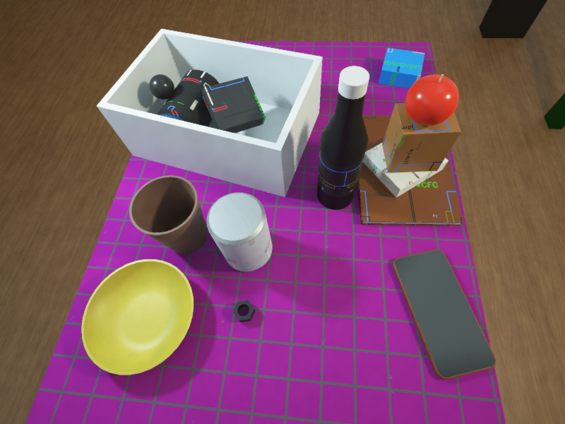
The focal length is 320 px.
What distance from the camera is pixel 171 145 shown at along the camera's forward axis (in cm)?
51.8

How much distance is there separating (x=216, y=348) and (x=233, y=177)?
0.866 ft

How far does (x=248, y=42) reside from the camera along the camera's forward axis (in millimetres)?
739

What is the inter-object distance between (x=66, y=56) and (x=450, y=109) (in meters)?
2.728

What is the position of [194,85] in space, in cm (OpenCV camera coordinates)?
(-15.2, -21.8, 55.6)

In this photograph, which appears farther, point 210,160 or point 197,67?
point 197,67

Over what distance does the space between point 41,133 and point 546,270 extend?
8.937 ft

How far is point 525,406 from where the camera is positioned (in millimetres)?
1140

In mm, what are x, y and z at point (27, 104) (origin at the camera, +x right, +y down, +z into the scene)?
(-1624, -682, 2046)

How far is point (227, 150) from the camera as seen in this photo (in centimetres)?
47.3

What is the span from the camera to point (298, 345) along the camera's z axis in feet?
1.393

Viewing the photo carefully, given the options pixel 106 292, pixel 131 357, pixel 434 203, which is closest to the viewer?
pixel 131 357

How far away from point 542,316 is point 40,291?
6.996 ft

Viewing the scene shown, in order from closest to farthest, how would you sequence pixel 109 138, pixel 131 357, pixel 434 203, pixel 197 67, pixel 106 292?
pixel 131 357 < pixel 106 292 < pixel 434 203 < pixel 197 67 < pixel 109 138

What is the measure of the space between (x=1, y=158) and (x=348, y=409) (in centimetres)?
229.6

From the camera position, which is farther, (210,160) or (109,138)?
(109,138)

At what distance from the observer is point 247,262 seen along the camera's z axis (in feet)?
1.440

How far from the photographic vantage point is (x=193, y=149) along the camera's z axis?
1.653 ft

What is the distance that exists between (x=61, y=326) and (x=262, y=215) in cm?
141.9

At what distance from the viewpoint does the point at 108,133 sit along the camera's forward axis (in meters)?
1.886

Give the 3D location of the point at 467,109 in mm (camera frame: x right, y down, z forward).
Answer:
(1046, -578, 1816)

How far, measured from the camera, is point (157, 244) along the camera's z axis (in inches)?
19.93

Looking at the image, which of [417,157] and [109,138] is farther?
[109,138]
